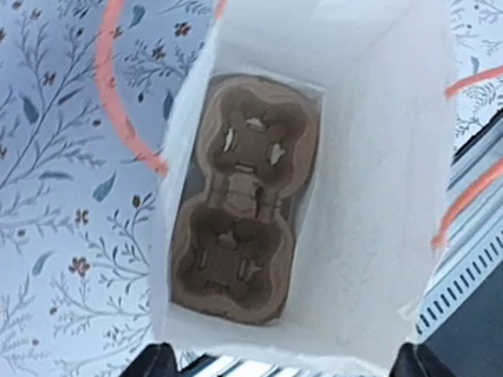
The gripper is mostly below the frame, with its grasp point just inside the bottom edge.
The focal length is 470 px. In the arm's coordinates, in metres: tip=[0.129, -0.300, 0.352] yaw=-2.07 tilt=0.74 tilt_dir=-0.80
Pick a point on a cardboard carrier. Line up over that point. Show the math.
Cardboard carrier: at (241, 204)
Where the gripper would land: (193, 277)
Gap right in the picture ≈ 0.039 m
Gap up in the picture ≈ 0.064 m
Picture right, in the arm's axes = (cos(yaw), sin(yaw)) = (cos(-2.07), sin(-2.07)) = (-0.479, -0.878)
Picture up, in the arm's axes = (-sin(yaw), cos(yaw)) = (0.878, -0.479)
Move = gap right · picture right + gap up · picture up = 0.039 · (-0.479, -0.878) + 0.064 · (0.878, -0.479) = (0.038, -0.065) m
Target = tip + move = (0.129, -0.300) + (0.038, -0.065) = (0.167, -0.365) m
Length of the move = √(0.038² + (-0.065)²) = 0.075 m
Lined up before the move (within 0.02 m)? 0.075 ≥ 0.02, so no
